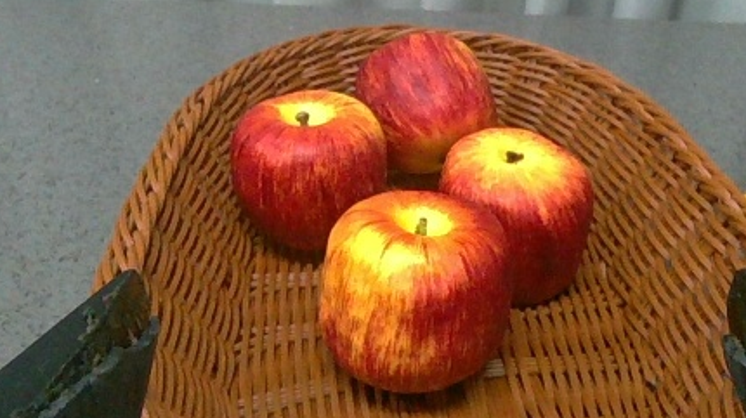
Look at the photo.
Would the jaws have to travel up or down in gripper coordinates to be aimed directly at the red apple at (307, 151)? Down.
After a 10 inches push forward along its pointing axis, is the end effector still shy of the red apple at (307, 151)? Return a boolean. False
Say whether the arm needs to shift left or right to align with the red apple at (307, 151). Left.
